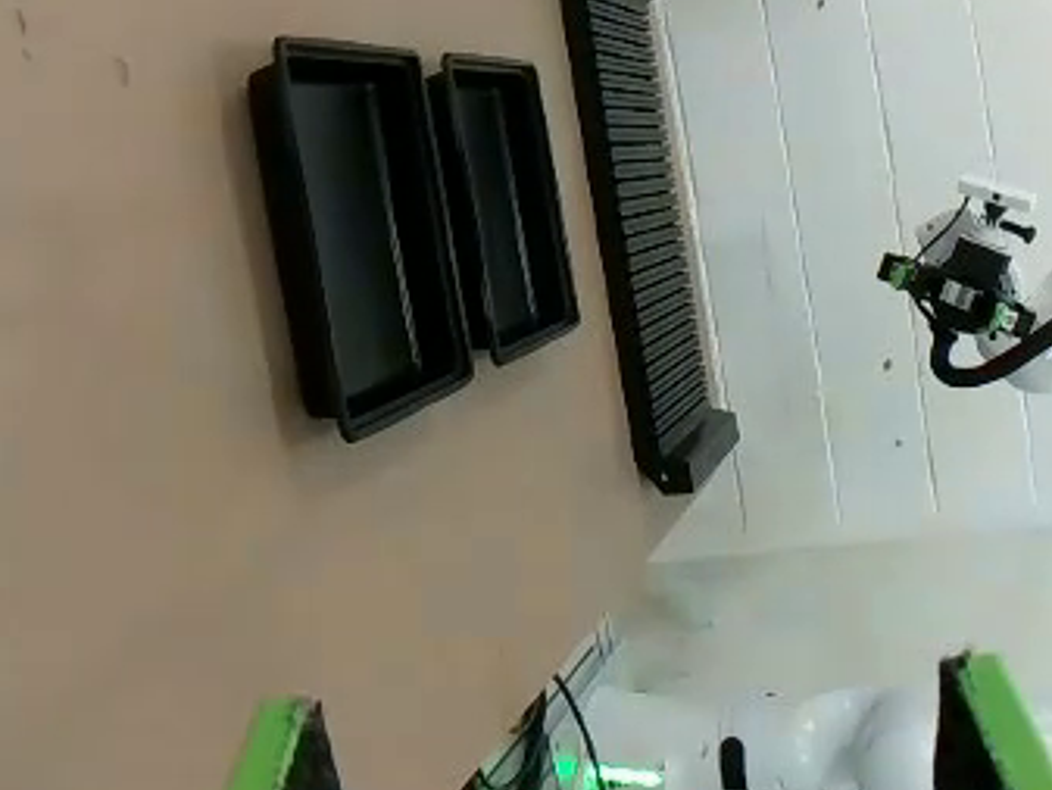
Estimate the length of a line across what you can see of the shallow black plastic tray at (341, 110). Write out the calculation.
Real size ≈ 19.1 cm
Opposite edges: (327, 43), (393, 421)
Apparent size = sqrt((393 - 327)^2 + (421 - 43)^2) = 384 px
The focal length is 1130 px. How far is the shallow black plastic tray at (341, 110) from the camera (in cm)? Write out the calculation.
Depth = focal length * real size / apparent size = 1130 * 19.1 / 384 = 56.2 cm
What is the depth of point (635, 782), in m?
1.055
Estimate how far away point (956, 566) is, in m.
2.058
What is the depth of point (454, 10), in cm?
70.9
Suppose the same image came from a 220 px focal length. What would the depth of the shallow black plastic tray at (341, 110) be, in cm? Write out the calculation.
Depth = focal length * real size / apparent size = 220 * 19.1 / 384 = 10.9 cm
